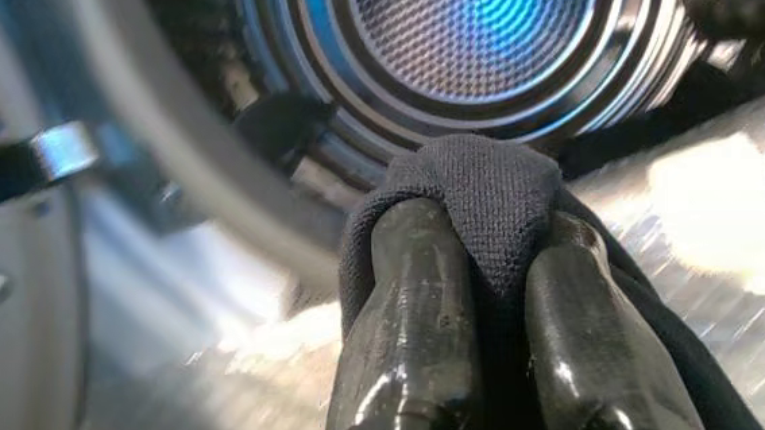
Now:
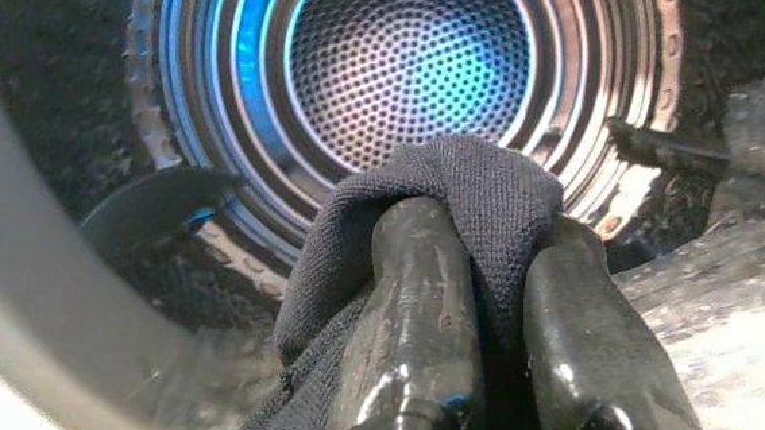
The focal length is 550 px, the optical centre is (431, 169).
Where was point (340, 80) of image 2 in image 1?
[405, 6]
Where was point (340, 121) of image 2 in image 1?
[410, 48]
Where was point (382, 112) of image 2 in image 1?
[449, 33]
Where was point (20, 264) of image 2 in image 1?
[207, 152]
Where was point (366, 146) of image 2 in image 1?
[438, 68]
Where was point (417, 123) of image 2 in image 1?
[484, 39]
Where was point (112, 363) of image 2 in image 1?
[289, 228]
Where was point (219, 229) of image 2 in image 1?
[317, 165]
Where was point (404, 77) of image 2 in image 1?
out of view
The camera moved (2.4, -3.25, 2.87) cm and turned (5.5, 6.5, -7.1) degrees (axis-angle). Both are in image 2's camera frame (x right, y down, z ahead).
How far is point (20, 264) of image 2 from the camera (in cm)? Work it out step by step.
Same point in image 1: (207, 152)
Lens distortion: small
Corrected for the turn = (207, 152) rotated by (-5.5, -6.5, 7.1) degrees = (132, 172)
Parallax in x = 132 - 20 = 112 px
Pixels from centre = 132 - 431 = -299 px
Depth = (focal length · move right - pixels from centre · move ahead) / parallax = (550 · 2.4 - (-299) · 2.87) / 112 = (1320 - (-858.13)) / 112 = 2178.13 / 112 = 19.4 cm
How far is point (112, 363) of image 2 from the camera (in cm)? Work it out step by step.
Same point in image 1: (289, 228)
Lens distortion: small
Corrected for the turn = (289, 228) rotated by (-5.5, -6.5, 7.1) degrees = (208, 262)
Parallax in y = 262 - 363 = -101 px
Pixels from centre = 262 - 169 = 93 px
Depth = (focal length · move down - pixels from centre · move ahead) / parallax = (550 · (-3.25) - 93 · 2.87) / (-101) = (-1787.5 - 266.91) / (-101) = -2054.41 / (-101) = 20.3 cm
